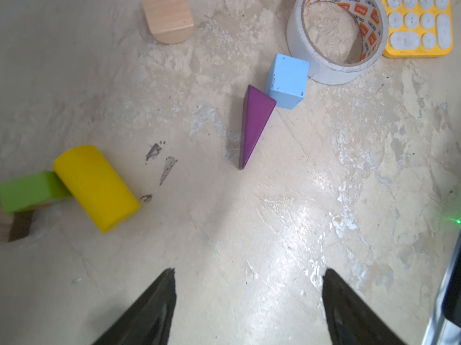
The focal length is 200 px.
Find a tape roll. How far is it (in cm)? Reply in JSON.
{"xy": [360, 1], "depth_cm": 19.0}
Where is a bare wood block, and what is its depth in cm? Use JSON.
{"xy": [166, 9], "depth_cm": 16.3}
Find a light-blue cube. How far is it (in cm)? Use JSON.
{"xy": [286, 82], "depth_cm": 15.9}
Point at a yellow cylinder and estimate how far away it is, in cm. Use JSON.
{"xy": [83, 168], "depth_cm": 13.3}
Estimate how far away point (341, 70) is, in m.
0.174
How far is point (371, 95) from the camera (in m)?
0.202
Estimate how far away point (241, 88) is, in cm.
18.3
